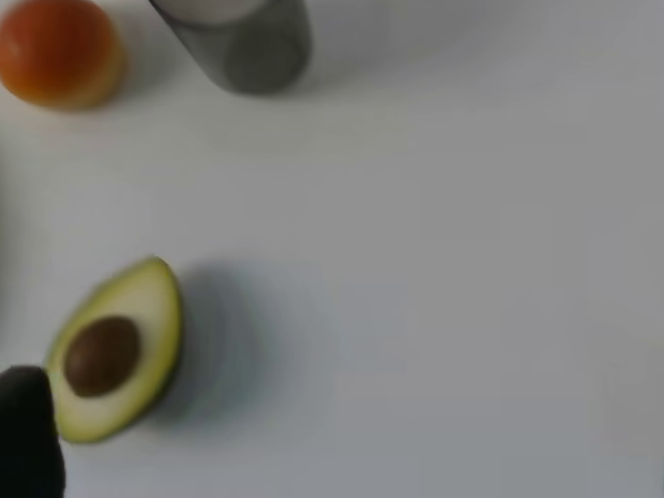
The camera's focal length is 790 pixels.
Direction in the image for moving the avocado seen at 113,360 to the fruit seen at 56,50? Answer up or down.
Up
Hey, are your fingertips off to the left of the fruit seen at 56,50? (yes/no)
No
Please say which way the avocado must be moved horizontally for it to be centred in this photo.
Right
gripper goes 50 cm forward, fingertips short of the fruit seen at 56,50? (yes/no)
No
